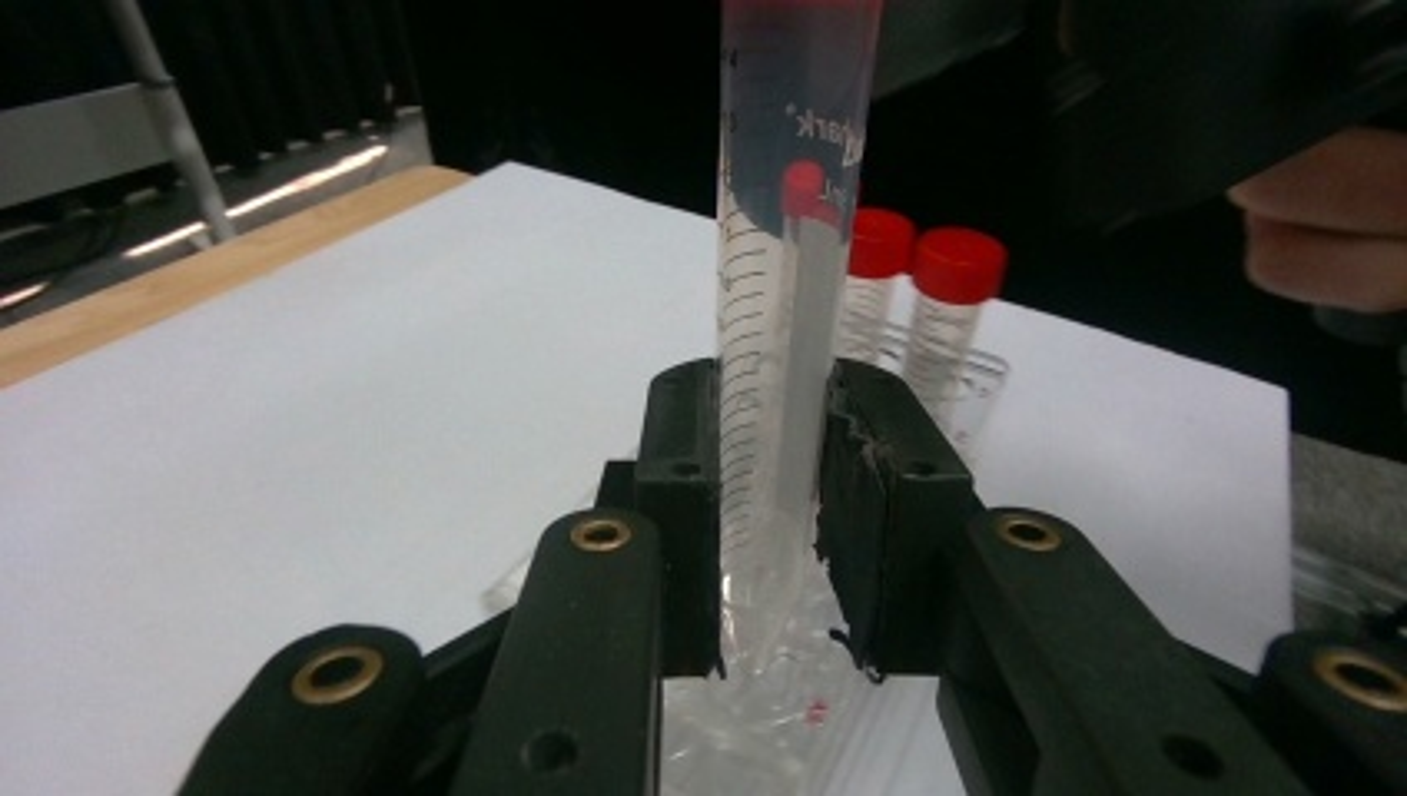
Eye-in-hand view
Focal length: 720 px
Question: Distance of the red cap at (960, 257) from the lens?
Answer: 17.3 centimetres

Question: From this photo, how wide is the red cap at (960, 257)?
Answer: 2.3 centimetres

